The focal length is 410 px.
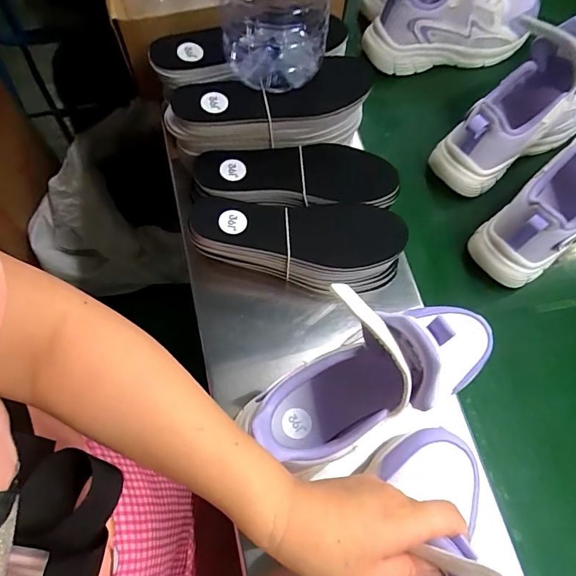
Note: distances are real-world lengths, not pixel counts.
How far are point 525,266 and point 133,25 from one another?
0.485 meters

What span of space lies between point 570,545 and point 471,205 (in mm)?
384

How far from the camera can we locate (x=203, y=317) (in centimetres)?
41.1

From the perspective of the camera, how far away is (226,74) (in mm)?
443

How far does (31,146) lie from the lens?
1124 mm

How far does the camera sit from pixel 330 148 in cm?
46.0

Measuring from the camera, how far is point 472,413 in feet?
1.371

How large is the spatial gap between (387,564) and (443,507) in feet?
0.152

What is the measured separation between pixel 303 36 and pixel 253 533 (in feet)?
1.355

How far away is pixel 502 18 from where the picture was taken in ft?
1.978

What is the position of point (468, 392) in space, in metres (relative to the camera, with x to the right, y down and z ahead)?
(0.191, 0.113, 0.425)

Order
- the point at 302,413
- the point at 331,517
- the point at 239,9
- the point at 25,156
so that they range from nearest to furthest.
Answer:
the point at 331,517 → the point at 302,413 → the point at 239,9 → the point at 25,156

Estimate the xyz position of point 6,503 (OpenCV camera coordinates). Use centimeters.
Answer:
(-12.7, 9.8, 17.1)

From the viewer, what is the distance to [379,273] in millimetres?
415

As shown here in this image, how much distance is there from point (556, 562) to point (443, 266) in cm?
32.7

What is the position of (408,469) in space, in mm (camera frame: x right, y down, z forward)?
(96, 146, 311)

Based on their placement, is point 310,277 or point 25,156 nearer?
point 310,277

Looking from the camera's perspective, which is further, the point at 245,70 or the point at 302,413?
the point at 245,70

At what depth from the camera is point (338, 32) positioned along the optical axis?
0.462 meters

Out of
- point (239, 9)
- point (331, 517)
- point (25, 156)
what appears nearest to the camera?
point (331, 517)

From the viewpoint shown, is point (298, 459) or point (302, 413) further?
point (302, 413)

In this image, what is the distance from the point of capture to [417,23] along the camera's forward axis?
55.6 cm

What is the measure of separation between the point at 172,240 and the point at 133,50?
26.07 inches
